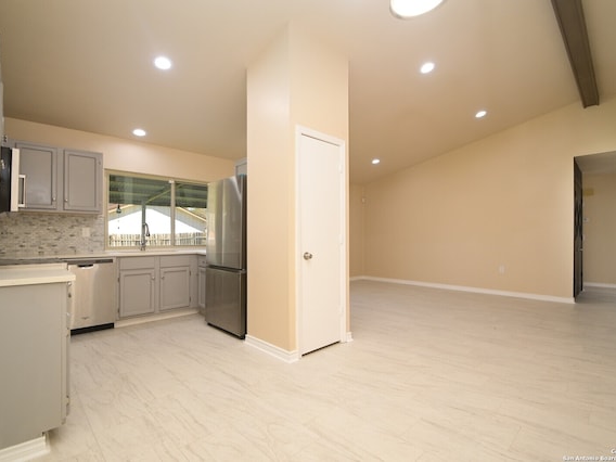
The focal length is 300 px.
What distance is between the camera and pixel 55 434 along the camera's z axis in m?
1.72

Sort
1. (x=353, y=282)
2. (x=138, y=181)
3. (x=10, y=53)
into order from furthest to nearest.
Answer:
(x=353, y=282) > (x=138, y=181) > (x=10, y=53)

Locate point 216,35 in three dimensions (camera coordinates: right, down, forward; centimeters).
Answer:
(-83, -178, 271)

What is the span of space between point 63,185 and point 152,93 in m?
1.58

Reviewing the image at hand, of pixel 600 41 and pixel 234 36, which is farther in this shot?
pixel 600 41

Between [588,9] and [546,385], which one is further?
[588,9]

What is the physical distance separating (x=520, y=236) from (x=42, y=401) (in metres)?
6.52

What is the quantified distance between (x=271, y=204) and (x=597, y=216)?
7.61 metres

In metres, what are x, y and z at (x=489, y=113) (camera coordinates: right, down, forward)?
(2.99, -1.93, 4.86)

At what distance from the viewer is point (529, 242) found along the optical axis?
5.25 meters

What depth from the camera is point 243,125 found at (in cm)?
423

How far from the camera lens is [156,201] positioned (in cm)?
484

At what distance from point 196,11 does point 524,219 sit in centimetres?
583

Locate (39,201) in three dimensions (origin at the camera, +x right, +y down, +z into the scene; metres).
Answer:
(-3.11, -0.34, 3.47)

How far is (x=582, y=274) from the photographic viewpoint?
21.0 feet

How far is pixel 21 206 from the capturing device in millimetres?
3023

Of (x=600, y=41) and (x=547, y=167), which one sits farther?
(x=547, y=167)

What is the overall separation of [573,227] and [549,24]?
330 centimetres

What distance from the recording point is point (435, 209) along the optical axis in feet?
21.5

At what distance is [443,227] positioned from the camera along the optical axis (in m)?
6.42

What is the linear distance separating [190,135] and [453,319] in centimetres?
457

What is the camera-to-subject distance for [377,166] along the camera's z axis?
266 inches

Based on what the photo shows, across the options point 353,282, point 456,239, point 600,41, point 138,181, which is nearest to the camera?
point 600,41
